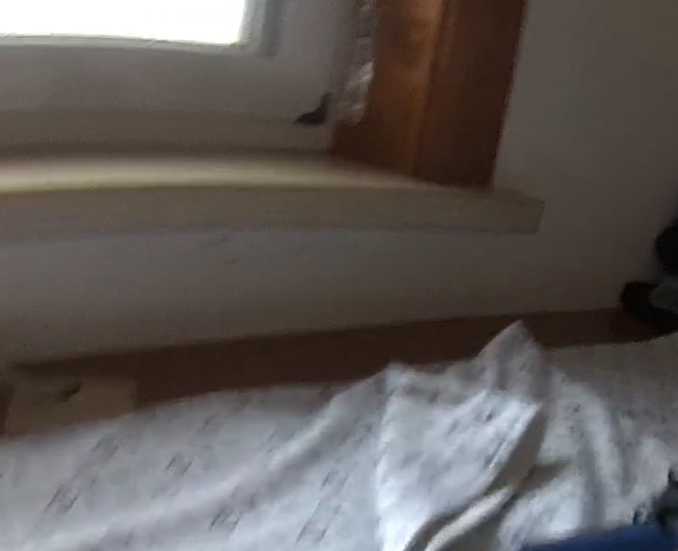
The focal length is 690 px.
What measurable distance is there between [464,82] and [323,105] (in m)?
0.121

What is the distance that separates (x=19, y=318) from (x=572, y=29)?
0.474 metres

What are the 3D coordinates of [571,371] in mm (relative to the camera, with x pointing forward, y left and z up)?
(461, -164, -64)

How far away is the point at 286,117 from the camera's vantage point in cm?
52.6

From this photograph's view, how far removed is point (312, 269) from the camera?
0.464 meters

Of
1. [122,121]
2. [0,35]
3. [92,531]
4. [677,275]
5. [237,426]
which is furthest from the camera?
[677,275]

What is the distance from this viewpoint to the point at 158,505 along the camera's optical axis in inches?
10.03

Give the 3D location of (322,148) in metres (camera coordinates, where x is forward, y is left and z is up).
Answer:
(0.549, 0.013, 0.104)

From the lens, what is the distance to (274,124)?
0.520 meters

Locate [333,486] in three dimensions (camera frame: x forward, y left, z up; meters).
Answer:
(0.278, 0.002, -0.088)

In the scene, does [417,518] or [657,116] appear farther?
[657,116]

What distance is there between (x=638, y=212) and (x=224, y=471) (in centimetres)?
55.5

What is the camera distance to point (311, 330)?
479 mm

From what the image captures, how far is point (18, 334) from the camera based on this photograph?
35.9 centimetres

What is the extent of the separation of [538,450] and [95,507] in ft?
0.734

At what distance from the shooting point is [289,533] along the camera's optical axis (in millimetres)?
247

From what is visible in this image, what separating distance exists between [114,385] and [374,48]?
0.299m

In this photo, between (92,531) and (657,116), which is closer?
(92,531)

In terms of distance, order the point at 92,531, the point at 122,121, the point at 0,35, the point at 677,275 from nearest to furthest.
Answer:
the point at 92,531 → the point at 0,35 → the point at 122,121 → the point at 677,275

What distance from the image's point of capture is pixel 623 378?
471 millimetres

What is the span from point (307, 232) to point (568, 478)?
0.752 feet

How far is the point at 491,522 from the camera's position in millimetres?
274

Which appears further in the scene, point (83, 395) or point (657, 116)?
point (657, 116)
